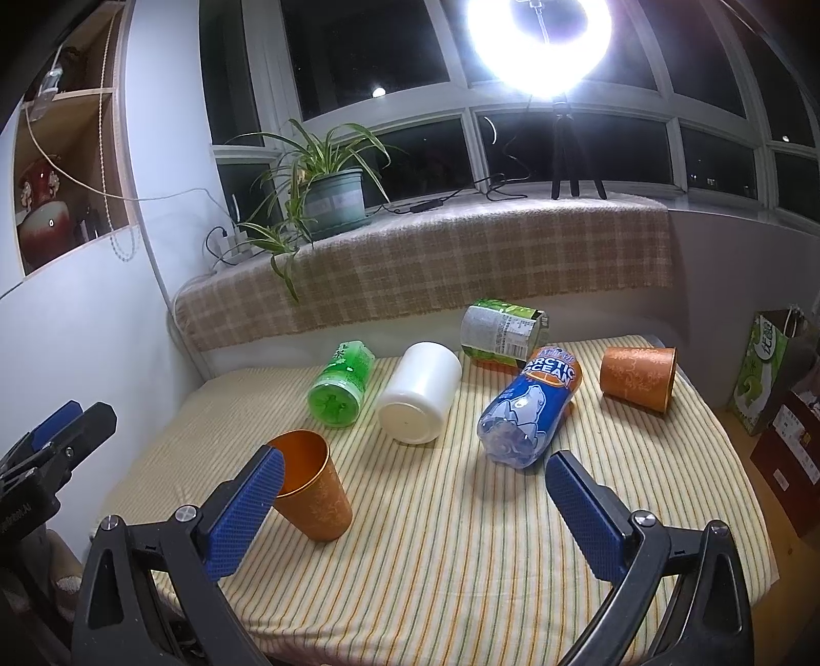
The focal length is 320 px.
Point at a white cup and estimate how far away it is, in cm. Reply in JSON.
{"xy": [421, 392], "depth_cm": 30.4}
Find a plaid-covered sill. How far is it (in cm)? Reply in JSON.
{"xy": [436, 267], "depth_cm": 44.1}
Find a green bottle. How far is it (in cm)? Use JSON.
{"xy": [337, 382], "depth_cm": 35.5}
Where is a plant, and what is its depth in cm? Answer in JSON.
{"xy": [328, 189], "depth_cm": 51.8}
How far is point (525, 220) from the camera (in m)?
0.388
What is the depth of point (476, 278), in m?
0.443
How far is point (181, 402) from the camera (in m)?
0.573
